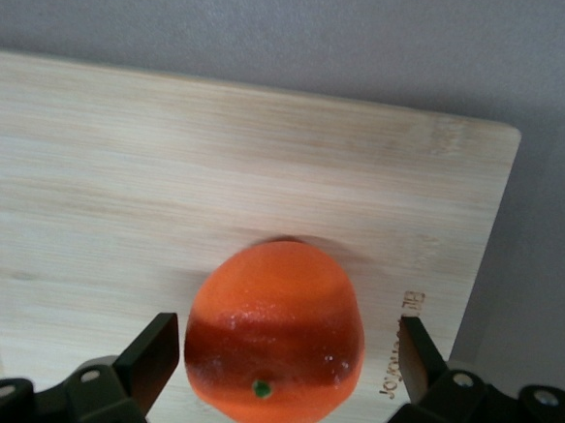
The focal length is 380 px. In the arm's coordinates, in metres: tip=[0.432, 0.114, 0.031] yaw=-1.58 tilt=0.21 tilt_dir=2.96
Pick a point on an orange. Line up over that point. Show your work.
Orange: pixel (276, 332)
Going straight down, the gripper lands at: (289, 336)
Gap right in the picture ~ 0.000 m
Gap up in the picture ~ 0.023 m
Picture right, in the arm's axes = (cos(yaw), sin(yaw)) = (cos(-1.58), sin(-1.58)) = (-0.009, -1.000)
Picture up, in the arm's axes = (-sin(yaw), cos(yaw)) = (1.000, -0.009)
Move = gap right * picture right + gap up * picture up = 0.000 * (-0.009, -1.000) + 0.023 * (1.000, -0.009) = (0.023, 0.000) m
Goal = tip + move = (0.432, 0.114) + (0.023, 0.000) = (0.455, 0.114) m
Length of the move = sqrt(0.023**2 + 0.000**2) = 0.023 m
Lined up to begin with (within 0.02 m)? 0.023 >= 0.02, so no
